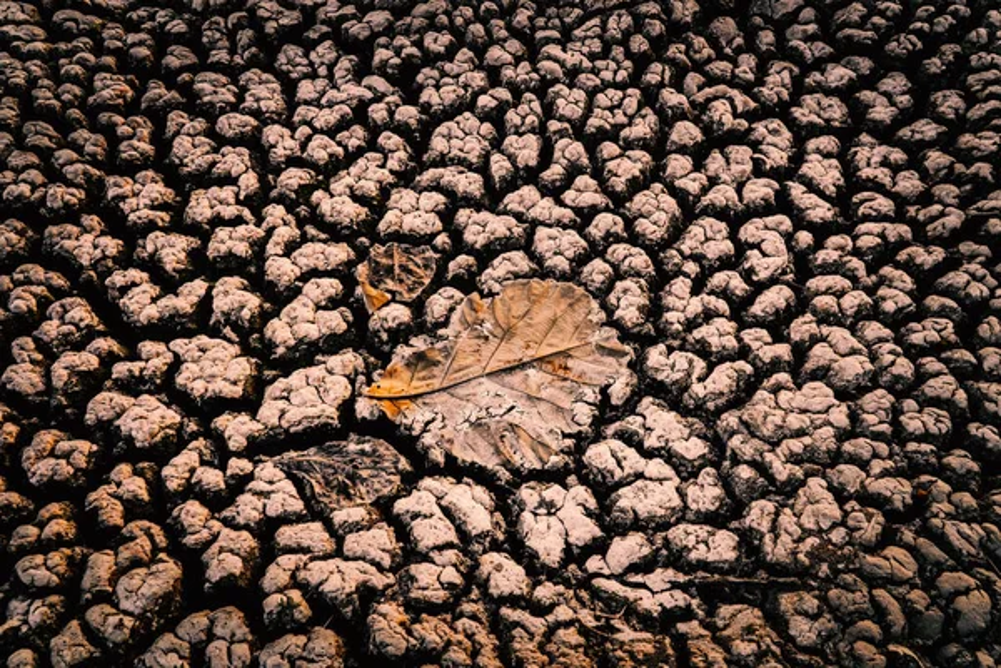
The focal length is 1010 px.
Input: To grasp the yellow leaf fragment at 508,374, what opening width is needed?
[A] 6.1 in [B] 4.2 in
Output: B
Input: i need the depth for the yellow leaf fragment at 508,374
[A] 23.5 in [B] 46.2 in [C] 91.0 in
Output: A
